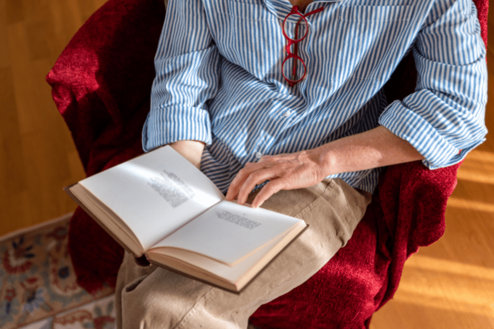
Whats the length of the red eyeglasses
I need it in cm. Just the number. -> 13.0
How far does the red eyeglasses lie from the point of view of this shot (cm)? Just the number. -> 90.4
From end to end, how long is the open book (cm)? Just the number. -> 28.5
In this picture, how far from the camera is the open book (cm)? Just the number. -> 77.1
